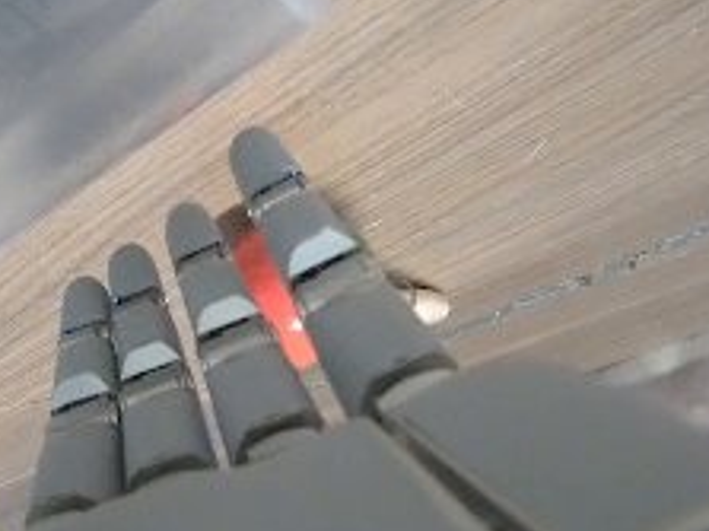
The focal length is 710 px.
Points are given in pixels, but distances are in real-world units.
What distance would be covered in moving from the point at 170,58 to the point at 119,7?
0.013 meters

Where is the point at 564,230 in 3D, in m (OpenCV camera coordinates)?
(0.093, -0.014, 0.403)

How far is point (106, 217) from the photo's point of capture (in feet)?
0.819

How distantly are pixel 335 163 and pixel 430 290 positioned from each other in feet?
0.493

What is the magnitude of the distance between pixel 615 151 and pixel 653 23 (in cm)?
8.0

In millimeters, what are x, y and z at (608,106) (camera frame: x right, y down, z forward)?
(83, -51, 305)

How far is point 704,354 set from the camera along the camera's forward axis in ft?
2.302

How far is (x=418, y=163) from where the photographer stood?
0.295m

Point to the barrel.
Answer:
(61, 14)

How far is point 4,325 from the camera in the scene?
11.67 inches

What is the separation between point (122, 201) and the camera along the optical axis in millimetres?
244

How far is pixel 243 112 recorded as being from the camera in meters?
0.228

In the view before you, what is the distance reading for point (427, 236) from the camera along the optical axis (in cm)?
35.8

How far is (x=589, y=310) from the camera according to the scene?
0.548 metres

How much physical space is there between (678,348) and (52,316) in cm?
56.0
